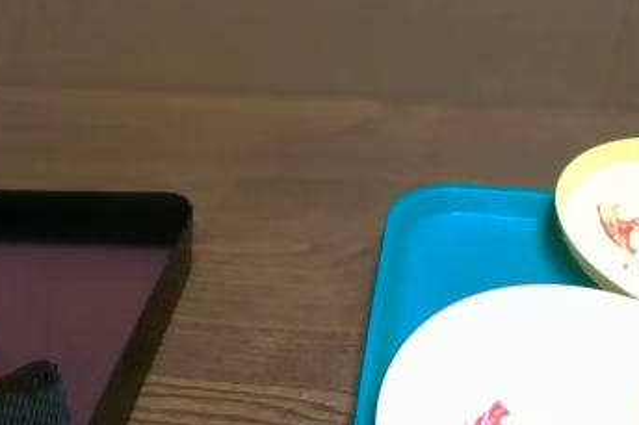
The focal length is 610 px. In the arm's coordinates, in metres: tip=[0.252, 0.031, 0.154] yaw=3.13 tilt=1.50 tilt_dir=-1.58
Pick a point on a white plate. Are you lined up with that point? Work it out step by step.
White plate: at (554, 349)
Where the gripper would land if it went straight down: below the picture
Error right in the picture ~ 0.105 m
Error up in the picture ~ 0.162 m
Picture right, in the arm's axes = (cos(yaw), sin(yaw)) = (cos(3.13), sin(3.13)) = (-1.000, 0.012)
Picture up, in the arm's axes = (-sin(yaw), cos(yaw)) = (-0.012, -1.000)
Move = error right * picture right + error up * picture up = 0.105 * (-1.000, 0.012) + 0.162 * (-0.012, -1.000) = (-0.107, -0.161) m
New position = tip + move = (0.252, 0.031) + (-0.107, -0.161) = (0.145, -0.130) m
Length of the move = sqrt((-0.107)**2 + (-0.161)**2) = 0.193 m
Lined up (within 0.02 m)? 0.193 >= 0.02, so no
